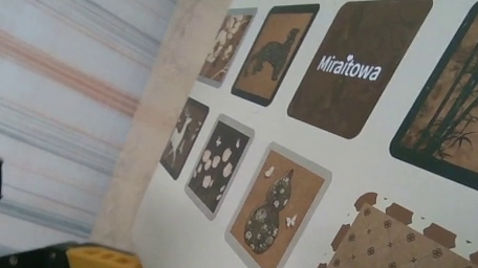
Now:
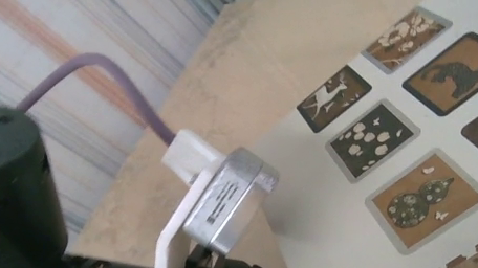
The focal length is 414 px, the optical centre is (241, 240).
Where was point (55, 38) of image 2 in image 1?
[19, 44]
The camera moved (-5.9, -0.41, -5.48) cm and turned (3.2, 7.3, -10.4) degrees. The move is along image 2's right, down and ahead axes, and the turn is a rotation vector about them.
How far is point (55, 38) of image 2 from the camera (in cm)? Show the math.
Match in image 1: (19, 44)
Lens distortion: small
Corrected for the turn = (19, 44) rotated by (-3.2, -7.3, 10.4) degrees = (-6, 15)
Shift in x = -6 - 55 = -61 px
Pixels from centre = -6 - 241 = -247 px
Depth = (focal length · move right - pixels from centre · move ahead) / shift = (414 · (-5.9) - (-247) · (-5.48)) / (-61) = (-2442.6 - 1353.56) / (-61) = -3796.16 / (-61) = 62.2 cm
